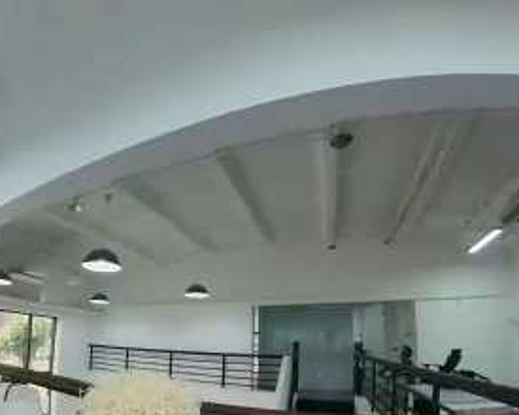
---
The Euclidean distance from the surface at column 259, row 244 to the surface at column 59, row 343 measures 19 ft.
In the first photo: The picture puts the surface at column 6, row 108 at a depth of 7 ft.
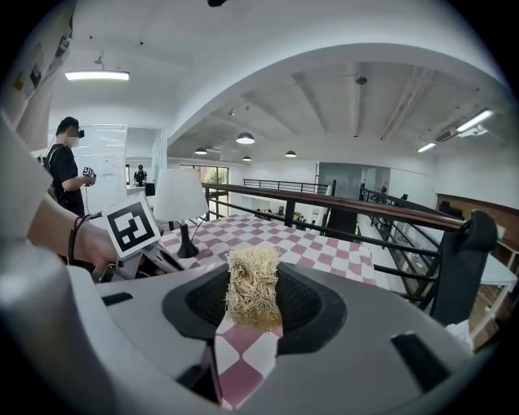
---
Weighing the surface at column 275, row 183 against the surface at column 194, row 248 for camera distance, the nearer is the surface at column 194, row 248.
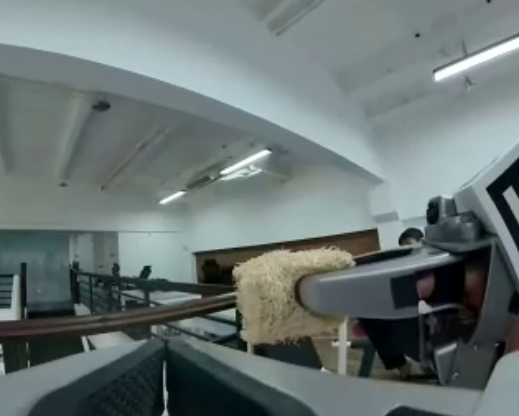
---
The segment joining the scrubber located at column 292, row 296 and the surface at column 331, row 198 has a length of 17 ft.
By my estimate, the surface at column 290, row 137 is 7 ft from the camera.
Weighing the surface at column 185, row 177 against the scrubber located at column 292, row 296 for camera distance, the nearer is the scrubber located at column 292, row 296.
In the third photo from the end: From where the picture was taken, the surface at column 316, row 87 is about 4 ft away.
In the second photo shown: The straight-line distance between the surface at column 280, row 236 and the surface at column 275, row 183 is 23 ft.
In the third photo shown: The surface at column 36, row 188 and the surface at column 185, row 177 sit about 13 ft from each other.
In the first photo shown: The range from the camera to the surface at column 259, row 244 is 22 ft.
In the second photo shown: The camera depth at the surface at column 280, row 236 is 2 ft.
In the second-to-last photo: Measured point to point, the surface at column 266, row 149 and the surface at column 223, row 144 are 8 ft apart.
